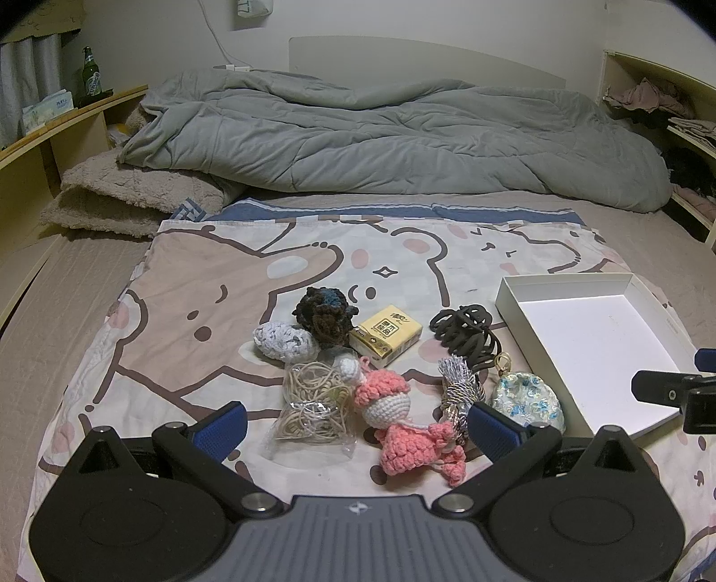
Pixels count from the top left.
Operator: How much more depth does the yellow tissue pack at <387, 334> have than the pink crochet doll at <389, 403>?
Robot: 92 mm
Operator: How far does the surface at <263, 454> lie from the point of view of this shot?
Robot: 298 mm
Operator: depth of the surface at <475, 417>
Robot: 130 mm
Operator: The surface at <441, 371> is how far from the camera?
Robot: 347 mm
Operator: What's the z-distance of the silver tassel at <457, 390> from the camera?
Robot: 321 mm
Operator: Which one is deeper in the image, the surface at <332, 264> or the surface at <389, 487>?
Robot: the surface at <332, 264>
